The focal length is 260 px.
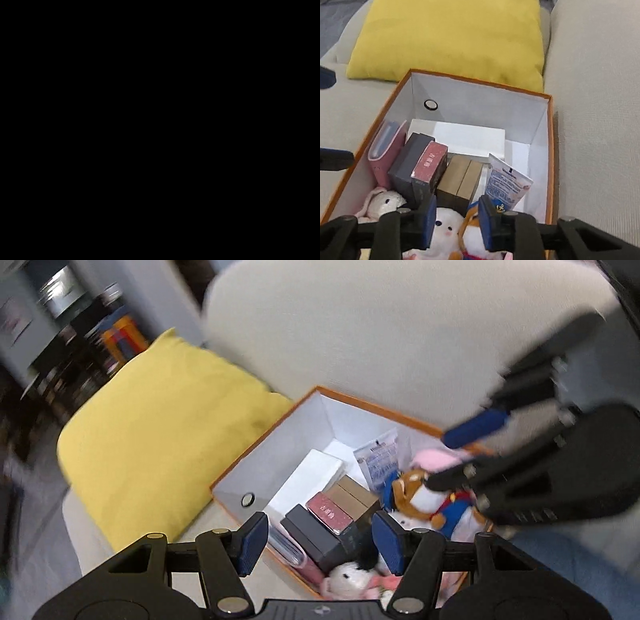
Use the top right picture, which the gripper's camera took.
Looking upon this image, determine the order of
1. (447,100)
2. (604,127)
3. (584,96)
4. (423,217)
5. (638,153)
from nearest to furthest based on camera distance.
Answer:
(423,217) < (638,153) < (604,127) < (584,96) < (447,100)

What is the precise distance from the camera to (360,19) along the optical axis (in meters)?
0.703

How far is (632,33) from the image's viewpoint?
11.35 inches

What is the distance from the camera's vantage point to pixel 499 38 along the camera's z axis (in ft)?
1.652

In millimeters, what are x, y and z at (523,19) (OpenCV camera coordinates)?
(95, -239, 520)

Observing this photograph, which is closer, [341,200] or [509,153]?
[341,200]

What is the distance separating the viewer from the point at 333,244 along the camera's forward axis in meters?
0.061

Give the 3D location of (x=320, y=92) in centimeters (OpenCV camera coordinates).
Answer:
(-38.1, -9.5, 53.7)

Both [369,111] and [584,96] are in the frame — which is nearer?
[584,96]

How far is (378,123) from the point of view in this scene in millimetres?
304

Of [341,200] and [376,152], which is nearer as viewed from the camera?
[341,200]

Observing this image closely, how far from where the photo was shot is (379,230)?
0.075m

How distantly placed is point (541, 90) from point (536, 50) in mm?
92

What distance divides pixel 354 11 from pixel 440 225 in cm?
233.9

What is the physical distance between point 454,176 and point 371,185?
105 mm

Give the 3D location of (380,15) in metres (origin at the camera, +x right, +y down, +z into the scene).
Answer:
(-0.231, -0.276, 0.547)

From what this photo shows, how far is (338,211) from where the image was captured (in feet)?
0.760

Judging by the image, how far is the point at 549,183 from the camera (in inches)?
11.21

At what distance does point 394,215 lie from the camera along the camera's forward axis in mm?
87

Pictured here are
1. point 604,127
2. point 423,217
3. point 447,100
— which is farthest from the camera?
point 447,100

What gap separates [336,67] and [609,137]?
66.7cm

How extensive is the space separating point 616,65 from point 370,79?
50.9 centimetres

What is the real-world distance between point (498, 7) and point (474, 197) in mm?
400
